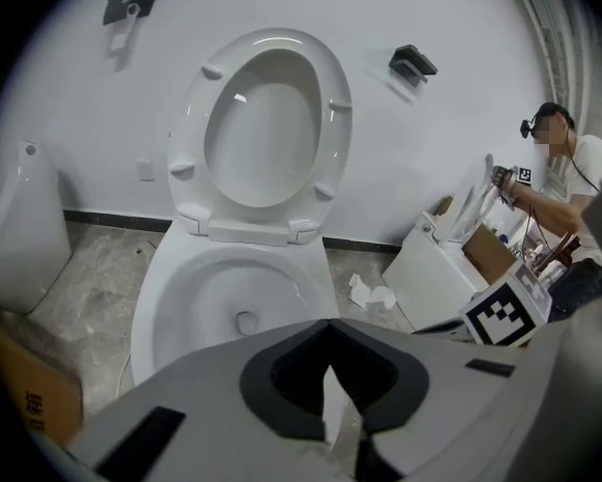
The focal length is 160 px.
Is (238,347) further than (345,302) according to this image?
No

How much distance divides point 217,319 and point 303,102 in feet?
1.81

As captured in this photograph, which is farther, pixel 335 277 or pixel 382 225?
pixel 382 225

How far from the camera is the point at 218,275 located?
37.4 centimetres

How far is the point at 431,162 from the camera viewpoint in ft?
2.13

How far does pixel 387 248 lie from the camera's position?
1.11 m

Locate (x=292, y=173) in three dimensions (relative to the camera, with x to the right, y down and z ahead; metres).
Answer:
(-0.020, -0.148, 0.329)

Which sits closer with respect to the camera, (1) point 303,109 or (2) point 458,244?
(1) point 303,109

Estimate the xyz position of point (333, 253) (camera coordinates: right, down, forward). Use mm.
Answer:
(208, 81, 989)

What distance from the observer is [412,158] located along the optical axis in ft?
2.09

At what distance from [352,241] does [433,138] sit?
0.79 m

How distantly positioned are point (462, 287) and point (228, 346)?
0.83 metres

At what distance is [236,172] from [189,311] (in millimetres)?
317

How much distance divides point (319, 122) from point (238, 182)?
0.20 meters

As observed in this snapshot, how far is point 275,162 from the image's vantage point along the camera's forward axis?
1.059ft

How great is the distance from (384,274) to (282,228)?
0.83m

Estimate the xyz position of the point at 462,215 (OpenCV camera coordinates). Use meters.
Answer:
(0.810, -0.139, 0.540)

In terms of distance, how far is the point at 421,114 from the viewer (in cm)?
47.8

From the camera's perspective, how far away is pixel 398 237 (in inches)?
41.69

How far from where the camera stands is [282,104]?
0.869 feet

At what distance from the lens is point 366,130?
54.6 cm

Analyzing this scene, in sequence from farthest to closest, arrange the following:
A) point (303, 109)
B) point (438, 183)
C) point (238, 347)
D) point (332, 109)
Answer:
point (438, 183)
point (303, 109)
point (332, 109)
point (238, 347)

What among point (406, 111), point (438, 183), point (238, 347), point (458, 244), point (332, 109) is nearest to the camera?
point (238, 347)
